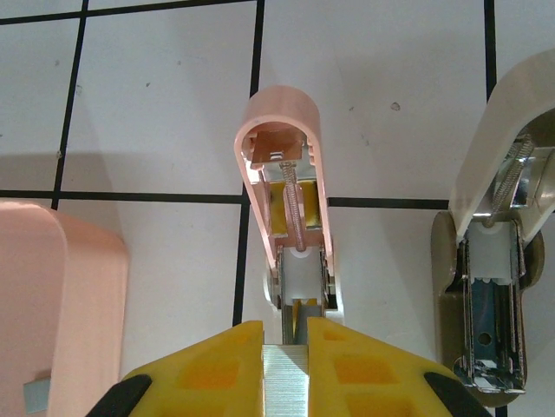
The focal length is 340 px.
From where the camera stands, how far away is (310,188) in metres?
0.100

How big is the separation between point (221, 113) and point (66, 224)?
81 mm

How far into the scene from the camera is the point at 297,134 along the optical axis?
8.5 centimetres

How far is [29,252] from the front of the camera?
16.7cm

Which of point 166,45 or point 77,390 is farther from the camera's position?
point 166,45

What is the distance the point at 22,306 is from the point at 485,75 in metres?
0.232

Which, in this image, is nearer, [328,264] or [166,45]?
[328,264]

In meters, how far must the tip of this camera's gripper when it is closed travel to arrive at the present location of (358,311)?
0.052

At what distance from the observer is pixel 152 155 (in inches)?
6.45

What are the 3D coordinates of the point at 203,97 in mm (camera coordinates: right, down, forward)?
(-35, -54, 163)

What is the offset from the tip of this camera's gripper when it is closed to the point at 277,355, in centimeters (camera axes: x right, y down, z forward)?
(-0.2, 0.5, 0.0)

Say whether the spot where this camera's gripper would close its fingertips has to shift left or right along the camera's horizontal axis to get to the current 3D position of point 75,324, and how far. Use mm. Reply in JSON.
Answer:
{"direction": "left", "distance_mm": 71}

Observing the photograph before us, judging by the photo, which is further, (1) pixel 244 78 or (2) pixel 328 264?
(1) pixel 244 78

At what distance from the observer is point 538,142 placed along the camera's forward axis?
7.2 centimetres

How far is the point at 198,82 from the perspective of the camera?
16.5 centimetres

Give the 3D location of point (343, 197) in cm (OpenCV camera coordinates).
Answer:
(2.8, -0.6, 14.3)

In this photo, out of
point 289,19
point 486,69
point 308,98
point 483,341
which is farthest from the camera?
point 289,19

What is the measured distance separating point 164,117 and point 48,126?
0.067 m

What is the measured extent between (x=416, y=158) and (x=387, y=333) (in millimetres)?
70

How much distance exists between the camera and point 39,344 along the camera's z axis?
0.518ft

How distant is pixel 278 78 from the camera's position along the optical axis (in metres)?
0.157

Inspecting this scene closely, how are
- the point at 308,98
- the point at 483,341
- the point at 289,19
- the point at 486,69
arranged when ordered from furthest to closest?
the point at 289,19
the point at 486,69
the point at 483,341
the point at 308,98

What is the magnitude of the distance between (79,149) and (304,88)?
11.7cm

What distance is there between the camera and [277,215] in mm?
109

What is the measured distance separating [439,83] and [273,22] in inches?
3.18

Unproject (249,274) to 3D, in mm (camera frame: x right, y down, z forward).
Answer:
(-12, 26, 146)

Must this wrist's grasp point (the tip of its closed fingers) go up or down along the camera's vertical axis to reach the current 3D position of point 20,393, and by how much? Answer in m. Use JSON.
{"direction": "down", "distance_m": 0.049}
